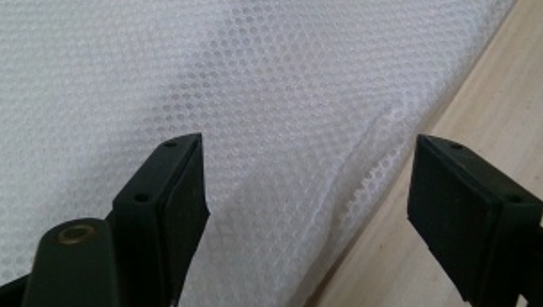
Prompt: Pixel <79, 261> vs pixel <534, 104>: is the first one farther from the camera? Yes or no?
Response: no

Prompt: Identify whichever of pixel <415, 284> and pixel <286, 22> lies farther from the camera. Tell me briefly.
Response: Pixel <286, 22>.

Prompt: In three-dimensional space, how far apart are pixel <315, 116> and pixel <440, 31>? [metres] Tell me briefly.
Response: roughly 0.062 metres

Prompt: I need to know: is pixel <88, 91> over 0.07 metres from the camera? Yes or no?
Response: yes

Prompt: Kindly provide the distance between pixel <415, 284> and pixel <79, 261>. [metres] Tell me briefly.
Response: Close to 0.108 metres.

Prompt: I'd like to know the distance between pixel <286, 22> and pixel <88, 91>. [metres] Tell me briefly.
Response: My estimate is 0.083 metres.

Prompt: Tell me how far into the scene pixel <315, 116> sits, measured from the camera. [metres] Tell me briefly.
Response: About 0.145 metres.

